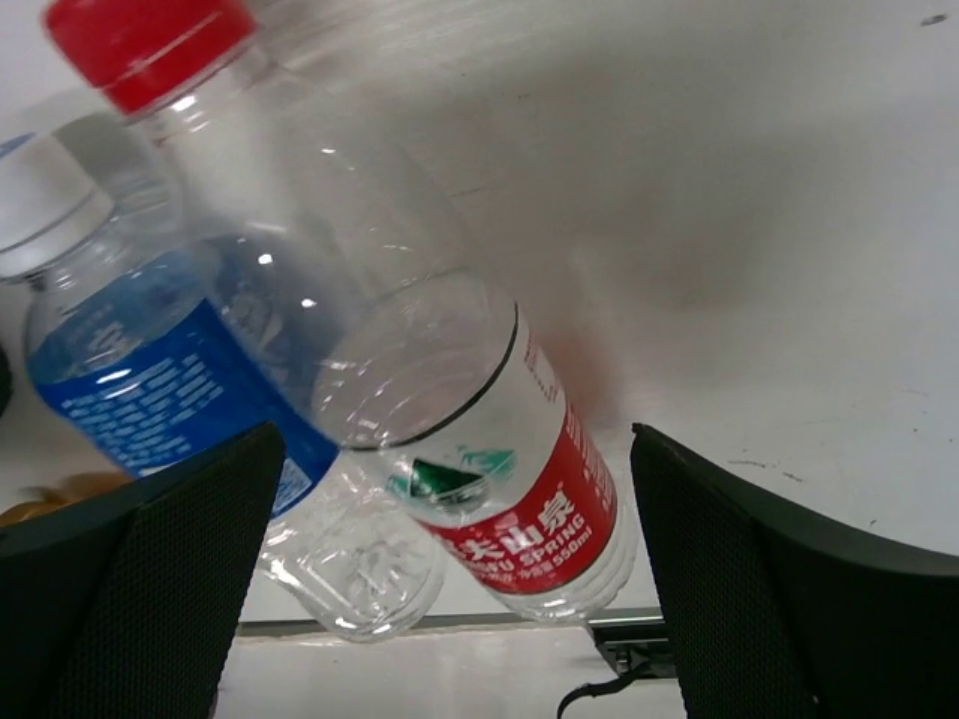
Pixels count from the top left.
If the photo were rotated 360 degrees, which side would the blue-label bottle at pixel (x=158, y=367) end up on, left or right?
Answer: left
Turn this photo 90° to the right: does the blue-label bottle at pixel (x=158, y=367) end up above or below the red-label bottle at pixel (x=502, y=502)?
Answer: above
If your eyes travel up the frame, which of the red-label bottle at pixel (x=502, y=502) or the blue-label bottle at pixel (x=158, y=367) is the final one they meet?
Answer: the blue-label bottle
